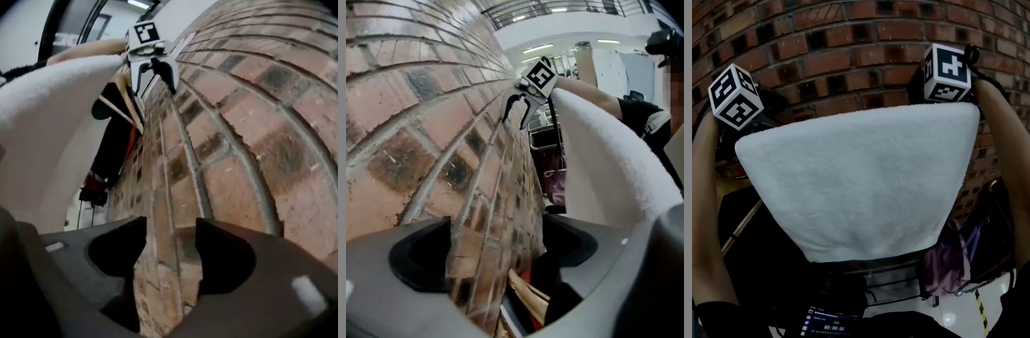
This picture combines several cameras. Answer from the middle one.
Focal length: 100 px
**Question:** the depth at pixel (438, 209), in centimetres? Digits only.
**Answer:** 8.1

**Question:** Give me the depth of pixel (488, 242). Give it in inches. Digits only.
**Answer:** 5.6

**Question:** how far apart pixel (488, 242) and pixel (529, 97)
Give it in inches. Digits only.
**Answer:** 14.1

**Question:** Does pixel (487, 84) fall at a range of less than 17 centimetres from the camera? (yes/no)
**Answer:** No.

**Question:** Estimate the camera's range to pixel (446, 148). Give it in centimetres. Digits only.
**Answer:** 10.4

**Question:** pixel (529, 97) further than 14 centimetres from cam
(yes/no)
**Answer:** Yes.

